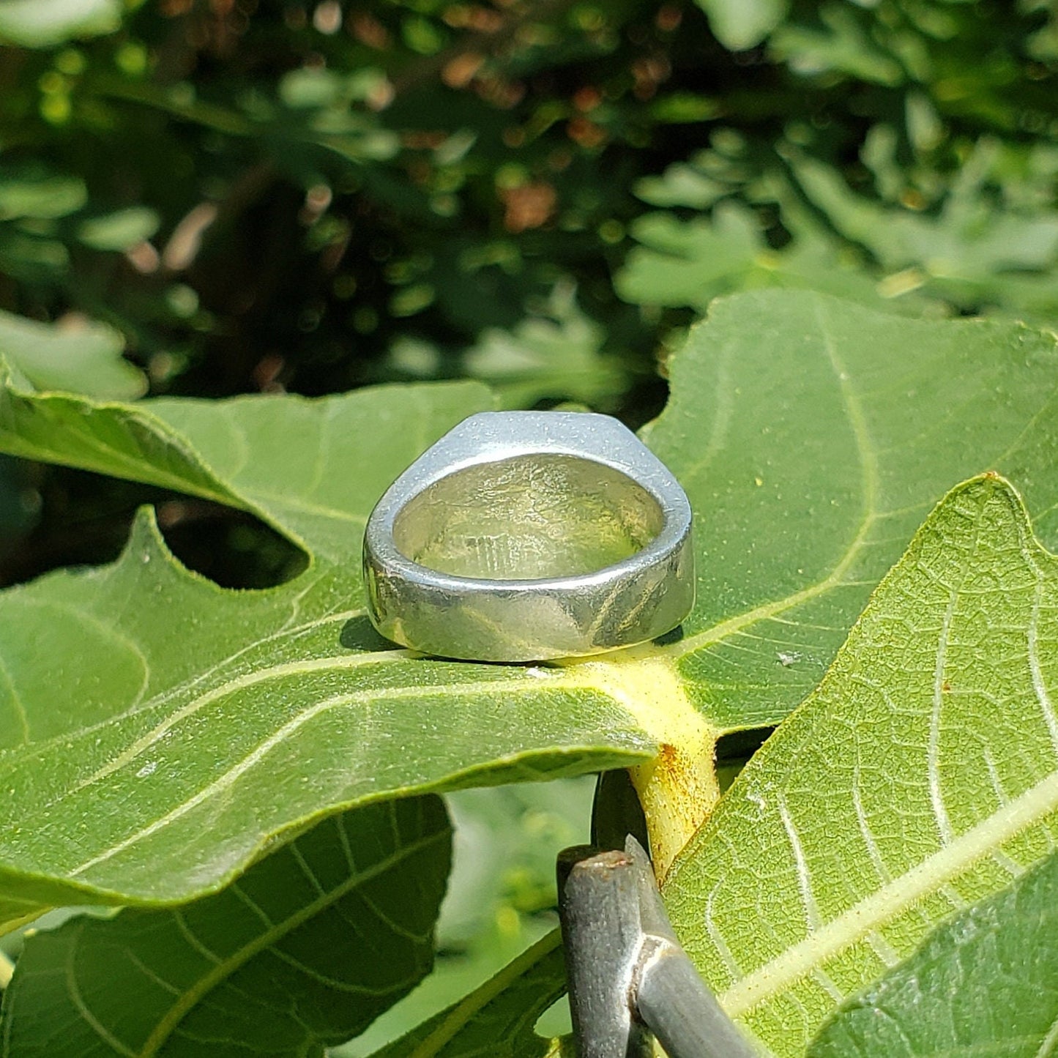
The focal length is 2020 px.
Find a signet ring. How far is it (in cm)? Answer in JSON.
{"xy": [531, 542], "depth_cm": 14.7}
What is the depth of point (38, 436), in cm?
17.2
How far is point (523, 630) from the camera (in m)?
0.13
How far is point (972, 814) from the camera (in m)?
0.12
